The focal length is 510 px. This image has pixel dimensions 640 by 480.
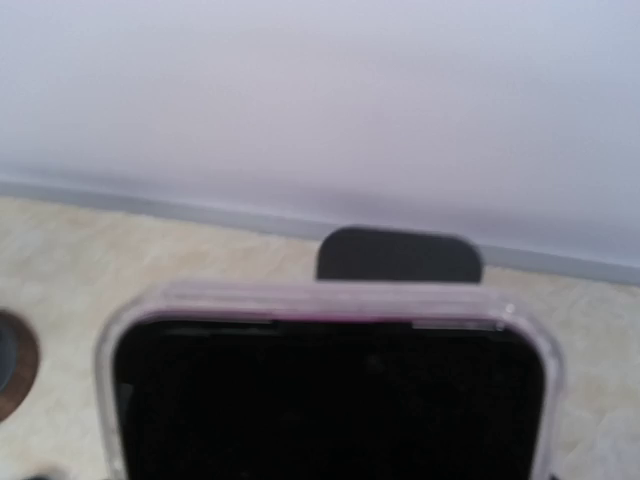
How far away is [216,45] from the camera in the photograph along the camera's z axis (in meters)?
0.310

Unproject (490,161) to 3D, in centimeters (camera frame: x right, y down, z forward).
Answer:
(12.1, -5.4, 34.0)

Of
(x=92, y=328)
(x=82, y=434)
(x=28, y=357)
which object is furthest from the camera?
(x=92, y=328)

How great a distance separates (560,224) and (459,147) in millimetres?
108

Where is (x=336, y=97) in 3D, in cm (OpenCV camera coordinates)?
(1.4, -9.3, 32.4)

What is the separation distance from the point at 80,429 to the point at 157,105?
8.78 inches

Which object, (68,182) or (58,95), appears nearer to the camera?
(58,95)

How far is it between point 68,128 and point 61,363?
0.615ft

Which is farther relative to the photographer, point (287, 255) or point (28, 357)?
point (287, 255)

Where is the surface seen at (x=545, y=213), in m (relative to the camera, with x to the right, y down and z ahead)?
(0.173, -0.020, 0.363)

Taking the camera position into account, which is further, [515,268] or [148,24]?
[515,268]

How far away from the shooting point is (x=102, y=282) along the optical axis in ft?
1.141

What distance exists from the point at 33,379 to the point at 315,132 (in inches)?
9.72

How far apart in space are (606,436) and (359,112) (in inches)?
10.30

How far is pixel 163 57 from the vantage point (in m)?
0.322

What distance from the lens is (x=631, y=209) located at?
0.346 metres

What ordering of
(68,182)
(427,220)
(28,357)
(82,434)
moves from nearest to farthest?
1. (82,434)
2. (28,357)
3. (427,220)
4. (68,182)

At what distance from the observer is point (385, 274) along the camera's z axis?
0.645 ft

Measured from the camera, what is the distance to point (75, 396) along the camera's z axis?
0.946 feet

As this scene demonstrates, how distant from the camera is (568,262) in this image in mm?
382

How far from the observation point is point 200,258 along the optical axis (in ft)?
1.202

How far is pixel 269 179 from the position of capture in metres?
0.385
